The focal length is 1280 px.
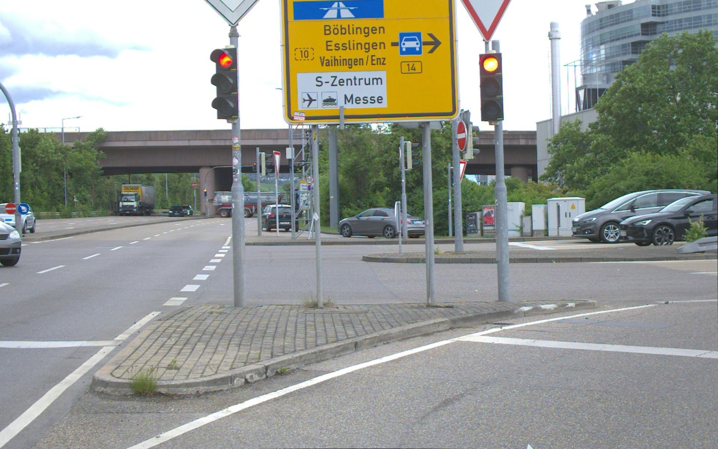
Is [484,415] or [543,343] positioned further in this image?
[543,343]

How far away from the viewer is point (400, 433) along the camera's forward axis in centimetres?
842

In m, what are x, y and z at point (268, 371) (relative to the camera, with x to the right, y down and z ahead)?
(-0.72, 1.23, 10.48)

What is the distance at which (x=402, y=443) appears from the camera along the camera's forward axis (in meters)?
8.10

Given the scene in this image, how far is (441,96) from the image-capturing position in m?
16.3

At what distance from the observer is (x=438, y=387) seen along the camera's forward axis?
406 inches

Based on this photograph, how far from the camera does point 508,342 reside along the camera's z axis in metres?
13.1

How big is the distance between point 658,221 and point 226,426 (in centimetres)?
2873

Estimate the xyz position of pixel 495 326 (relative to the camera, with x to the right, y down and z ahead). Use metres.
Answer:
(1.60, 1.21, 14.71)

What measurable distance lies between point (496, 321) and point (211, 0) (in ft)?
18.1

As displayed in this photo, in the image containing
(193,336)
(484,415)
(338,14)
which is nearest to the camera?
(484,415)

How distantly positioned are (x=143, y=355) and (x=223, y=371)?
1.29 meters

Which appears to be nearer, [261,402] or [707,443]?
[707,443]

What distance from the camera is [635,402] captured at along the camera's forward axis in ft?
31.7

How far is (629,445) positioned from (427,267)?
64.2ft

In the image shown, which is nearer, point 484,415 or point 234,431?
point 234,431

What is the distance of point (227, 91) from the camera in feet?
52.9

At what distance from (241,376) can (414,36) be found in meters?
7.21

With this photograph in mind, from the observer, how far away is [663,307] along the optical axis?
17.7 meters

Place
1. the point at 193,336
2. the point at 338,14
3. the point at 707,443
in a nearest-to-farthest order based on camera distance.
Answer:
the point at 707,443, the point at 193,336, the point at 338,14

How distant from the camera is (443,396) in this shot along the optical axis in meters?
9.90

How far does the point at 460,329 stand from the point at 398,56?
4.08m

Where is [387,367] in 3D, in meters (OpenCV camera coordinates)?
(0.28, 1.30, 11.38)
